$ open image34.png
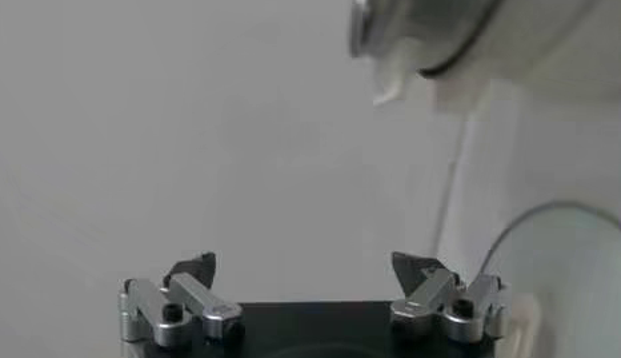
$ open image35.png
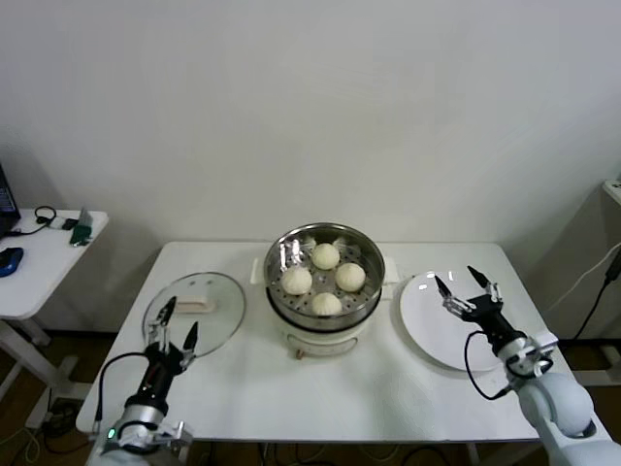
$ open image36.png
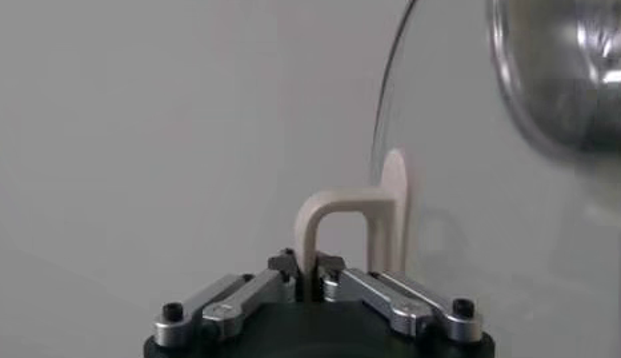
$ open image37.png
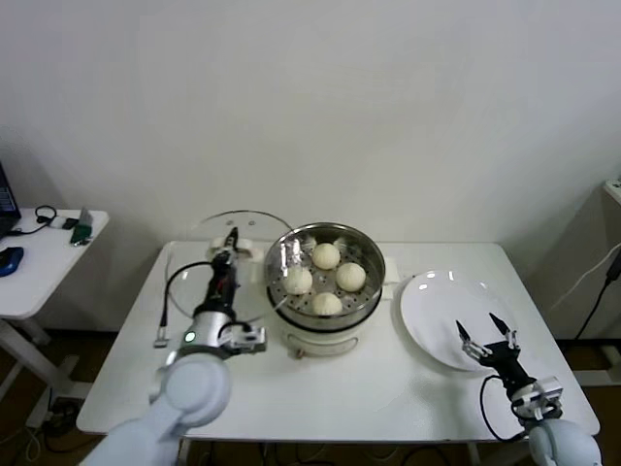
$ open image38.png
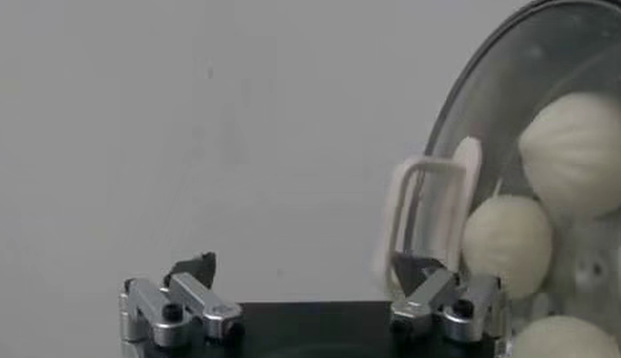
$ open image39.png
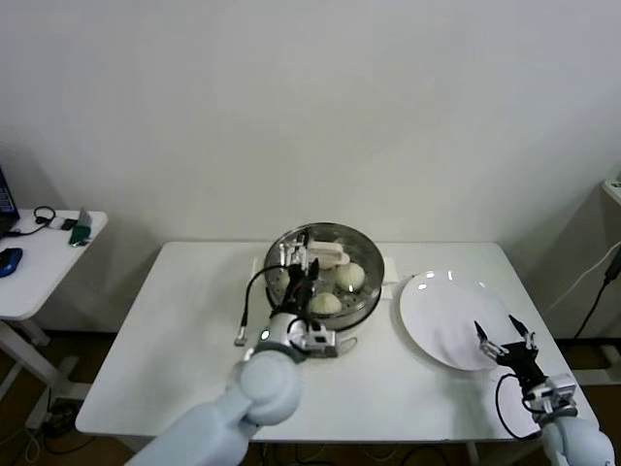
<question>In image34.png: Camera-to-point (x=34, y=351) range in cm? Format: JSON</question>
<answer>{"estimate_cm": 64.9}</answer>
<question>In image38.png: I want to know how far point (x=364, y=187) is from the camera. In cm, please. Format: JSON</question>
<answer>{"estimate_cm": 56.1}</answer>
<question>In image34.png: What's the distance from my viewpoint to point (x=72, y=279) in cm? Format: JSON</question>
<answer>{"estimate_cm": 64.5}</answer>
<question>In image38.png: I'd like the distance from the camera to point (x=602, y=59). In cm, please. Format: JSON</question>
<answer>{"estimate_cm": 29.0}</answer>
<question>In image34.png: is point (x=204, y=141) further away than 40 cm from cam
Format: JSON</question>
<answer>{"estimate": true}</answer>
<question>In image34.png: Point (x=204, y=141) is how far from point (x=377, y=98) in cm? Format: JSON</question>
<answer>{"estimate_cm": 34.3}</answer>
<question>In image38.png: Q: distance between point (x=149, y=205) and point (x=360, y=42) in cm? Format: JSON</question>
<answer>{"estimate_cm": 33.8}</answer>
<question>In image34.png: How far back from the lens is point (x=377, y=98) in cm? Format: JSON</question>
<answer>{"estimate_cm": 37.8}</answer>
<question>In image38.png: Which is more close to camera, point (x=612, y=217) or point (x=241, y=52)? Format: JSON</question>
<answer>{"estimate": "point (x=612, y=217)"}</answer>
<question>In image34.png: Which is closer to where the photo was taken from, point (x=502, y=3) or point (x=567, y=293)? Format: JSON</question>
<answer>{"estimate": "point (x=502, y=3)"}</answer>
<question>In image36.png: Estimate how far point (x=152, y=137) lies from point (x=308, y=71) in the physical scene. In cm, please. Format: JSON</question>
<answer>{"estimate_cm": 21.9}</answer>
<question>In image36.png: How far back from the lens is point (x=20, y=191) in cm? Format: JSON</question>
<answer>{"estimate_cm": 56.8}</answer>
